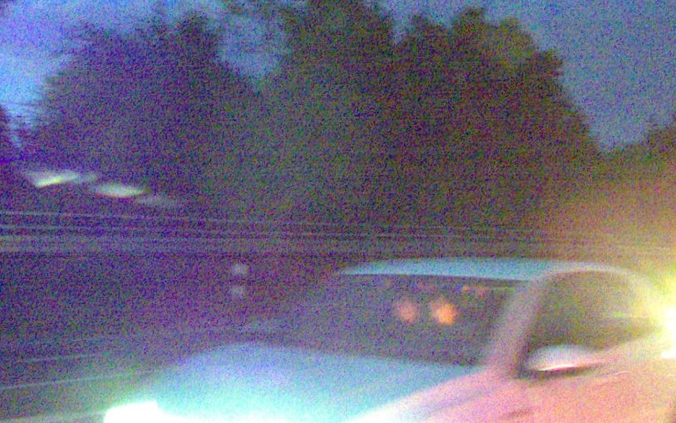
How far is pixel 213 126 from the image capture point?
24.7m

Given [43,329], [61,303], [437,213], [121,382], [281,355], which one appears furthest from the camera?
[437,213]

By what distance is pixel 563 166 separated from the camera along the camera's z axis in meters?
38.8

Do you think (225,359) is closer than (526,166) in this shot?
Yes

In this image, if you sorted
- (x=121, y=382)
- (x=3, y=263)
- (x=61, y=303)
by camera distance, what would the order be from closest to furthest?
(x=121, y=382) < (x=61, y=303) < (x=3, y=263)

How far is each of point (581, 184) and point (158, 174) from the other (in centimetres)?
2485

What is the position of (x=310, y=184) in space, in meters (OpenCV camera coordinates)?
(-0.93, -0.81, 28.42)

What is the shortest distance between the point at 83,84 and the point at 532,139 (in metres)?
24.0

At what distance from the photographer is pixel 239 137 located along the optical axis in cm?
2523

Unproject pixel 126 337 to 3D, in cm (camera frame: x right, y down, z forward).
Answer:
(-351, 203, 1431)

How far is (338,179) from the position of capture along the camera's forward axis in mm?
28905

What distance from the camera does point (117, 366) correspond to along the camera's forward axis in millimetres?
10798

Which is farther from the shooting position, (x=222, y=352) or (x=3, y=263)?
(x=3, y=263)

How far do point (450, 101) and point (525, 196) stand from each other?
6735mm

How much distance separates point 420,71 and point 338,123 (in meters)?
5.98

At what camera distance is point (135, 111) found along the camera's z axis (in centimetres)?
2423

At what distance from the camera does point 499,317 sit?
4.82 meters

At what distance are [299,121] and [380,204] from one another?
4.17 m

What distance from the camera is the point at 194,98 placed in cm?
2362

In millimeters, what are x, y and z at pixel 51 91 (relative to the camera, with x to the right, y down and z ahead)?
(-15358, -6367, 45674)

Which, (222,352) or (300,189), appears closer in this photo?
(222,352)

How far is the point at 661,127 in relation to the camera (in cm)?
5641

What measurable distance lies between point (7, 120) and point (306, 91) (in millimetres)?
23123
